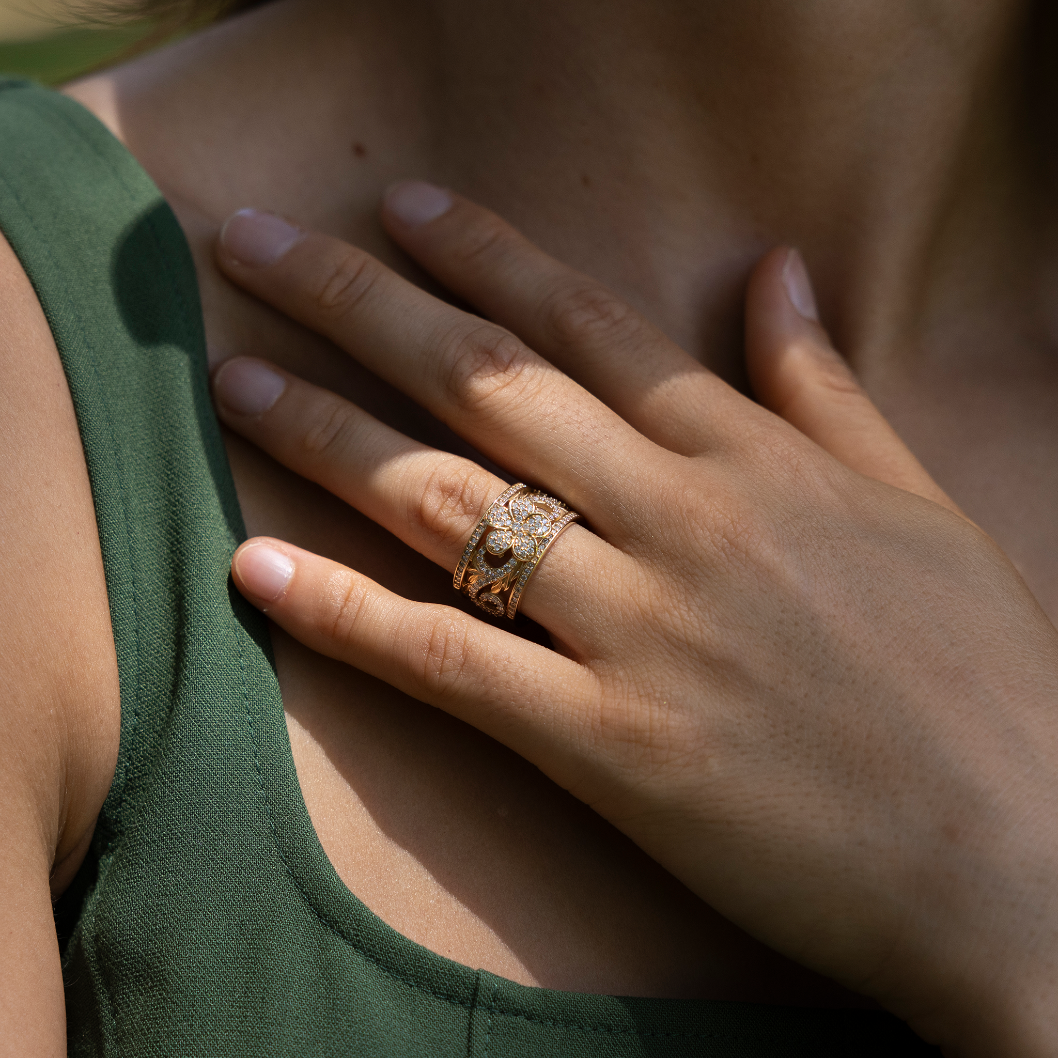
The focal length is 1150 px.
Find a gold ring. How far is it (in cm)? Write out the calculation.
Pixel: (509, 547)
Opposite edges: (473, 601), (544, 494)
Size in the image = √((544 - 473)² + (601 - 494)²) = 128 px
Physical size ≈ 1.9 cm
Depth = focal length · physical size / size in the image = 1150 · 1.9 / 128 = 17.1 cm
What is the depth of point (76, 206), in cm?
17.4
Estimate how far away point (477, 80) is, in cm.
20.7
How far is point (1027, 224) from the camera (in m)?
0.23
